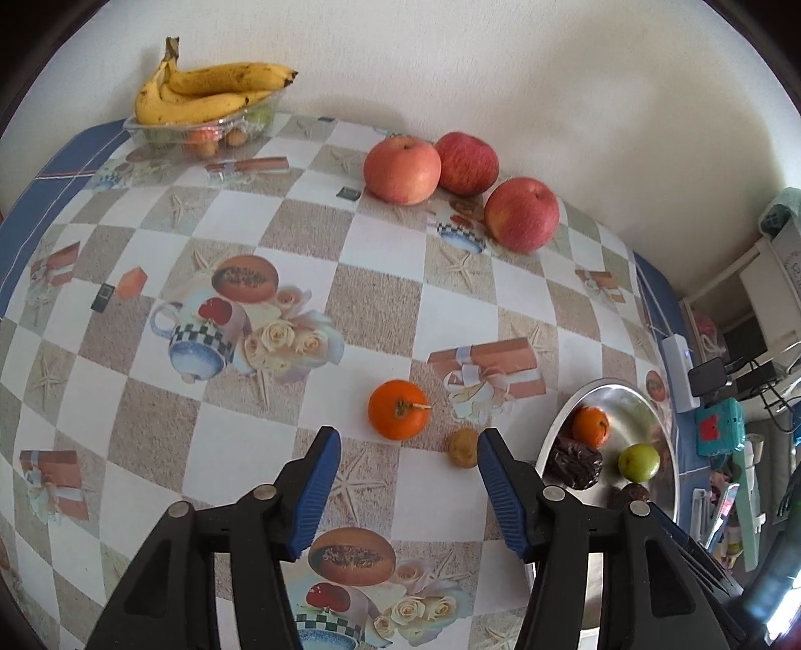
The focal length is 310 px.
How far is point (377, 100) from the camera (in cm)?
28.7
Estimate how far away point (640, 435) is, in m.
0.24
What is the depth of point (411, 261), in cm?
23.4
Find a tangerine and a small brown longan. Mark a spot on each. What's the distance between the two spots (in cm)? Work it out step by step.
Tangerine: at (398, 409), depth ≈ 16.4 cm
Small brown longan: at (462, 448), depth ≈ 17.7 cm
Offset in the image plane ≈ 4.7 cm
Depth offset = 17.7 - 16.4 = 1.3 cm
Straight-line distance = √(offset in the image plane² + depth offset²) = √(4.7² + 1.3²) = 4.9 cm
